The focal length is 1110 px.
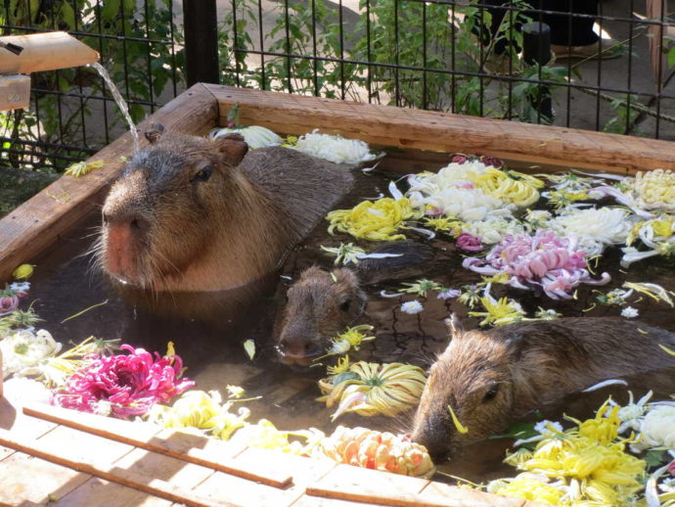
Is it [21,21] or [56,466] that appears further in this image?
[21,21]

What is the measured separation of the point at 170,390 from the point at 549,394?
4.94 feet

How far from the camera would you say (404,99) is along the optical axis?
8.75 metres

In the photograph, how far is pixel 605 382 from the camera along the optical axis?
4.53 m

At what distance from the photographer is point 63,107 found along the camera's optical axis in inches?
399

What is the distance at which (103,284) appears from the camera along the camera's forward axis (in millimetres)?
5570

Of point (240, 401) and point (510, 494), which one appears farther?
point (240, 401)

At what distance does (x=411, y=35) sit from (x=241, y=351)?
4.22 metres

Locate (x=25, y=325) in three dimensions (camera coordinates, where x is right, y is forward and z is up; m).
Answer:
(-1.40, 5.02, -0.32)

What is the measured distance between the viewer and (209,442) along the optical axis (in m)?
3.75

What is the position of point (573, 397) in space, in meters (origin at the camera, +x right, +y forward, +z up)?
(0.94, 4.43, -0.57)

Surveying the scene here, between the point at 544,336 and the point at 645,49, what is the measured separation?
7205 mm

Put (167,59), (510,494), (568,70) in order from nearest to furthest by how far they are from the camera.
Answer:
(510,494)
(568,70)
(167,59)

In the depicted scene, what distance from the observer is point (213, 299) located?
5.55 m

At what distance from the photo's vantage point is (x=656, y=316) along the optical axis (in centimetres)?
494

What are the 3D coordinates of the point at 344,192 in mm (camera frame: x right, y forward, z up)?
(43, 6582, 361)

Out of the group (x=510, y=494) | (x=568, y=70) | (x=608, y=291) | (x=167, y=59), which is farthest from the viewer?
(x=167, y=59)

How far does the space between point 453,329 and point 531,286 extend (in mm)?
880

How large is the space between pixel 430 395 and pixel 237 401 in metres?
0.76

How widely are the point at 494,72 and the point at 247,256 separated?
466 centimetres

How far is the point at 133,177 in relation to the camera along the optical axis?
5277 millimetres

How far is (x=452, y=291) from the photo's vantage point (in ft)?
17.1

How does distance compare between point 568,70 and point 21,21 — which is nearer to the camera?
point 568,70
